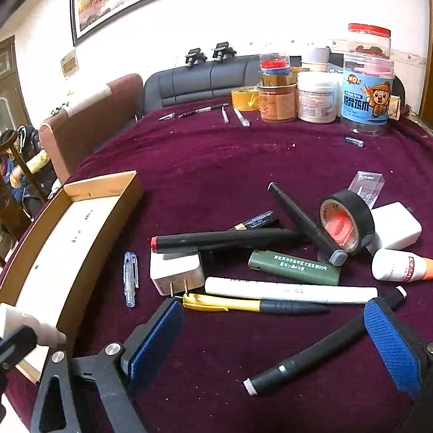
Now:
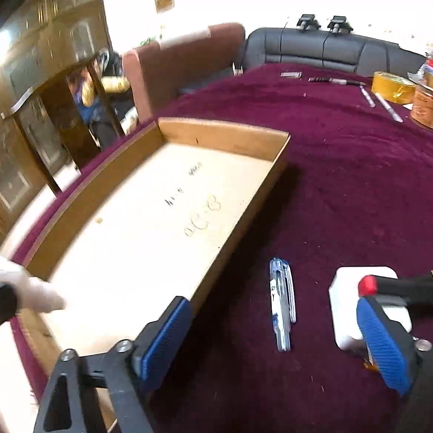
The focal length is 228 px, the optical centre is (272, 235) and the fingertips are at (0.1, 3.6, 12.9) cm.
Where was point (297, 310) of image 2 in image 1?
[139, 280]
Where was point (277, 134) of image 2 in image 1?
[130, 173]
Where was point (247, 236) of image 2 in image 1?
[117, 244]
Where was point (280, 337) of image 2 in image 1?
[128, 299]
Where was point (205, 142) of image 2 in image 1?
[94, 194]
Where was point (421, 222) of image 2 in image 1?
[245, 196]
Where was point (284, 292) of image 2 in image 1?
[131, 272]
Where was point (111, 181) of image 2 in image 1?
[38, 239]
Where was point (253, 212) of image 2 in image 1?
[117, 230]
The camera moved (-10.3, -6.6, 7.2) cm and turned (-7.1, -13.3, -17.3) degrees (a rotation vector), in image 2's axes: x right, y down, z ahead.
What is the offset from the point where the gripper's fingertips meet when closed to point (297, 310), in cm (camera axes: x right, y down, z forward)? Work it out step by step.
In image 1: (139, 280)
Lens distortion: too large to triangulate
Estimated depth: about 15.2 cm
Right of the camera: about 1.7 cm
Down from the camera: about 5.2 cm
From the fingertips = (right, down, depth) - fingertips = (1.7, 5.2, 15.2) - (0.1, 3.6, 12.9) = (1.6, 1.6, 2.3) cm
Between the fingers? no
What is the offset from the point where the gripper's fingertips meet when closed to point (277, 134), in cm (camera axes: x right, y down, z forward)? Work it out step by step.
In image 1: (130, 173)
Lens distortion: too large to triangulate
Estimated depth: about 21.9 cm
Right of the camera: about 0.5 cm
Down from the camera: about -10.4 cm
From the fingertips = (right, down, depth) - fingertips = (0.5, -10.4, 21.9) - (0.1, 3.6, 12.9) = (0.4, -14.0, 9.0) cm
Between the fingers? no
